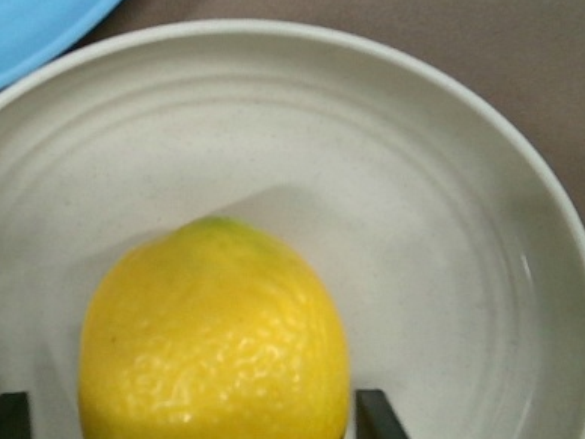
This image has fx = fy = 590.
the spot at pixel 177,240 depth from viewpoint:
13.7cm.
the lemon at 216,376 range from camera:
12.1cm.
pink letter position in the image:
Not in frame.
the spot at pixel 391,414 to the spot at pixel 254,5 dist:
10.3cm.
